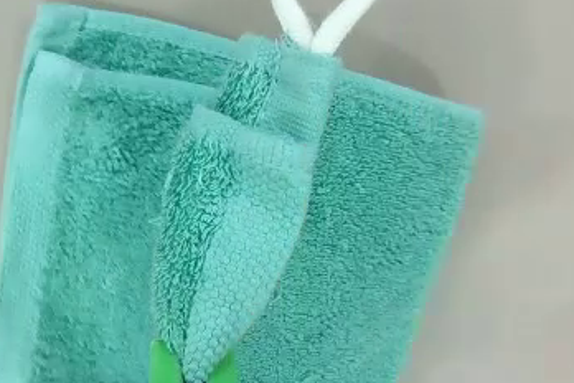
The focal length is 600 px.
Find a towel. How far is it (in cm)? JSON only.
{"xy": [218, 195], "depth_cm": 12.4}
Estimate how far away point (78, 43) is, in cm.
20.1
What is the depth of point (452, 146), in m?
0.22
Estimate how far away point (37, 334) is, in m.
0.23
